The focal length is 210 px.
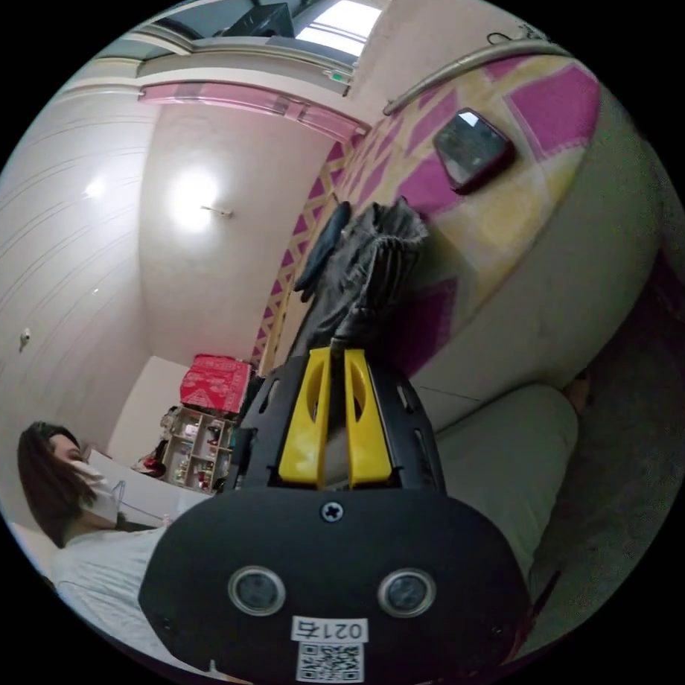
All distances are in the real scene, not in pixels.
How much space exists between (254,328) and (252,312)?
0.965ft

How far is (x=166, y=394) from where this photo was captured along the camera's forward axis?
266.8cm

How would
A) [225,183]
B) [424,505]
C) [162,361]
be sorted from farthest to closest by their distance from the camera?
1. [162,361]
2. [225,183]
3. [424,505]

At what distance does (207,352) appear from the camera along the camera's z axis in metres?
3.040

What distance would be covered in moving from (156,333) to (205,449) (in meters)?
2.013

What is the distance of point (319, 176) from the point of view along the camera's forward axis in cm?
160.4

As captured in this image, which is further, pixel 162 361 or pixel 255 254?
pixel 162 361

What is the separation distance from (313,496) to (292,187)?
7.527 feet

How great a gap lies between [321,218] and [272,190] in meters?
0.612

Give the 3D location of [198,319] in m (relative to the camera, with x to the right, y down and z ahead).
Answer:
(-2.076, -0.343, 2.595)

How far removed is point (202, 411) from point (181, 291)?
1.823 meters

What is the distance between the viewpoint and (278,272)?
2.315 m

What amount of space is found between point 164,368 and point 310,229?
3386 millimetres

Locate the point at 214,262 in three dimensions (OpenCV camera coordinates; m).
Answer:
(-1.500, -0.952, 2.092)

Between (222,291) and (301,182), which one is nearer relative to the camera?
(301,182)

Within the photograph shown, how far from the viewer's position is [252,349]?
123.07 inches

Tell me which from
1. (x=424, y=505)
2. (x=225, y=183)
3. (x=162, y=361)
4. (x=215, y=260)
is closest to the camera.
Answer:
(x=424, y=505)

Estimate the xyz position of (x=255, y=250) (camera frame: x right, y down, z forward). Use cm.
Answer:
(-96.7, -103.1, 209.5)

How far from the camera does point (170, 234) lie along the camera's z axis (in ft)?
5.649

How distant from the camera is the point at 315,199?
1.768 metres

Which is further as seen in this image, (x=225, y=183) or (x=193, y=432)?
(x=193, y=432)

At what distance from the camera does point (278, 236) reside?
2.019m

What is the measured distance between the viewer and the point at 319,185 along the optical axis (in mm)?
1672
